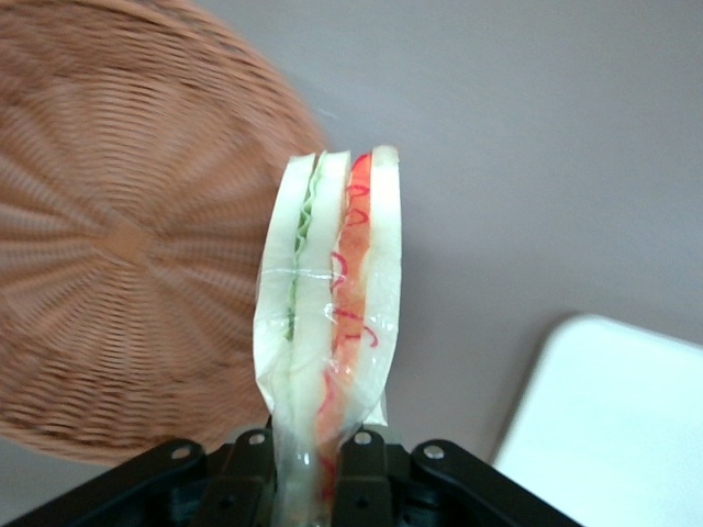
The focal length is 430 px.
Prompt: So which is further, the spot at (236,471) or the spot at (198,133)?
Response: The spot at (198,133)

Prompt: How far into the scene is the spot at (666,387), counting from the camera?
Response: 34.1 centimeters

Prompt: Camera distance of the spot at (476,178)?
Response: 30.3 centimeters

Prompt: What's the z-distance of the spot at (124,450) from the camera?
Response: 28.3 centimeters

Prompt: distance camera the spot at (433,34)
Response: 28.2 centimeters

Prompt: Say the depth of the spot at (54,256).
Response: 29.5 centimeters

